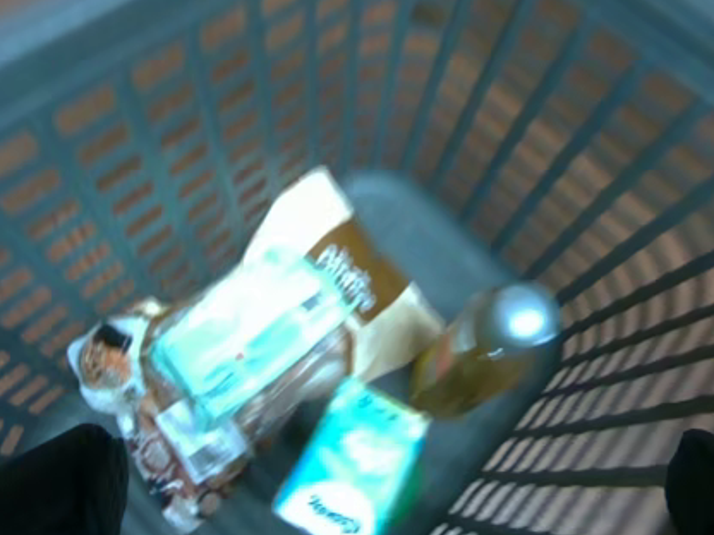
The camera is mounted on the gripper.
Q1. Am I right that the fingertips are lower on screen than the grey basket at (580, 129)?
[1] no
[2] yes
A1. [2] yes

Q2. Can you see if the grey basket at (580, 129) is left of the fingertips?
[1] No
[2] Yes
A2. [1] No

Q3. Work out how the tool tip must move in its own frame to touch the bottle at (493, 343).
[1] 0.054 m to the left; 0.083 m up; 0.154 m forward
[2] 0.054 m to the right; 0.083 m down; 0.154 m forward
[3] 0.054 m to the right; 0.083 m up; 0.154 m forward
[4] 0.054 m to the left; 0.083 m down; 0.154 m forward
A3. [2] 0.054 m to the right; 0.083 m down; 0.154 m forward

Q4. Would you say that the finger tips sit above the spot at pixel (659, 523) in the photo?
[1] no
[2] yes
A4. [2] yes

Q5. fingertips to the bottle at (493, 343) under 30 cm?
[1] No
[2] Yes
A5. [2] Yes

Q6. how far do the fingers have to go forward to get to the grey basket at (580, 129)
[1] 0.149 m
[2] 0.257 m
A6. [2] 0.257 m

